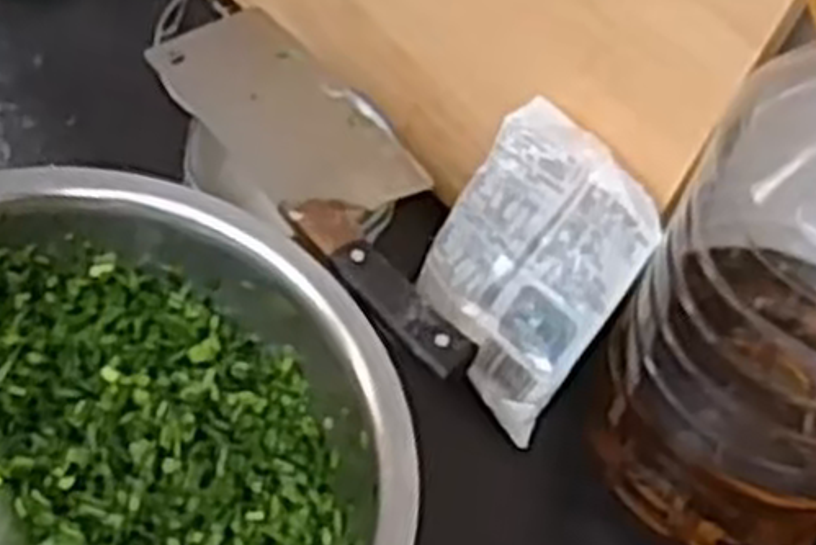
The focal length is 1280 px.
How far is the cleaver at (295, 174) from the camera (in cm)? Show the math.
Edges: (170, 95), (474, 347)
Real span ≈ 22.7 cm
Span in the image = √((474 − 170)² + (347 − 95)²) = 395 px
Distance = focal length × real span ÷ span in the image = 1280 × 22.7 ÷ 395 = 73.6 cm
